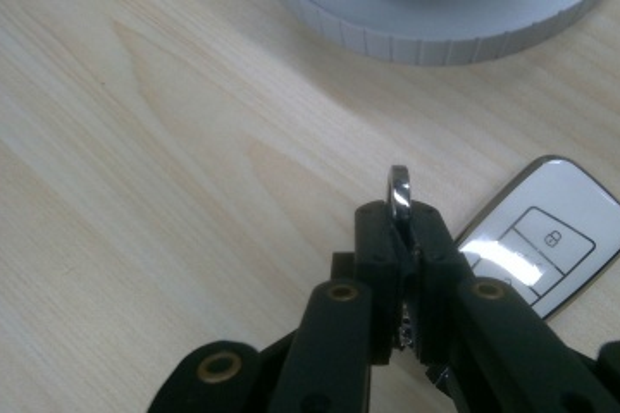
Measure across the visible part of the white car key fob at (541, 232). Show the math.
True size ≈ 4.4 cm
Edges: (501, 192), (590, 281)
Size in pixels = √((590 - 501)² + (281 - 192)²) = 126 px
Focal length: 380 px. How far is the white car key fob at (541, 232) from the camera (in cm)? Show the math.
Distance = focal length × true size / size in pixels = 380 × 4.4 / 126 = 13.3 cm
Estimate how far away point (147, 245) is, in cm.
14.8
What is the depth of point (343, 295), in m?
0.07
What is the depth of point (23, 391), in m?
0.14
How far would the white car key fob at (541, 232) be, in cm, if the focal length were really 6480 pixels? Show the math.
Distance = focal length × true size / size in pixels = 6480 × 4.4 / 126 = 226.3 cm
